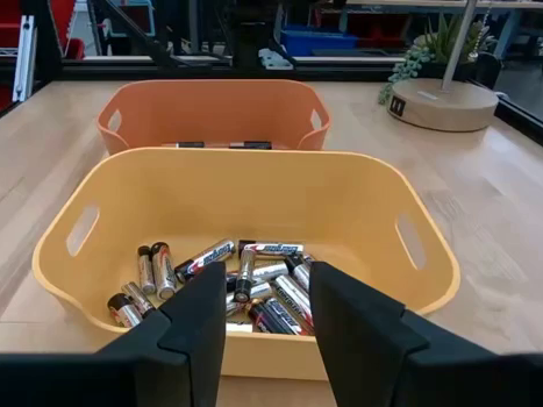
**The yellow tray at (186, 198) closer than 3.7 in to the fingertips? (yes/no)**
No

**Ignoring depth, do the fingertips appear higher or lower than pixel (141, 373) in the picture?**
The fingertips are higher in the picture.

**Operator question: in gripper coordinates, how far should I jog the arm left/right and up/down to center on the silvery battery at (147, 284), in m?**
The gripper should go 0.073 m to the left and 0.086 m down.

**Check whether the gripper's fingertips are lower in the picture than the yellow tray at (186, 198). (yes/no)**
Yes.

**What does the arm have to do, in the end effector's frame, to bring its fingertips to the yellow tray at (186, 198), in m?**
In the end effector's own frame, reaching the yellow tray at (186, 198) takes a move of 0.048 m to the left, 0.037 m down and 0.178 m forward.

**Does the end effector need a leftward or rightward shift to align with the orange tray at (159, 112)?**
Easy: left.

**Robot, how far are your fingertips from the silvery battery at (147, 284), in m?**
Looks like 0.174 m.

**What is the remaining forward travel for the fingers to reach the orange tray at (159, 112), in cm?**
I'd say 34.4 cm.

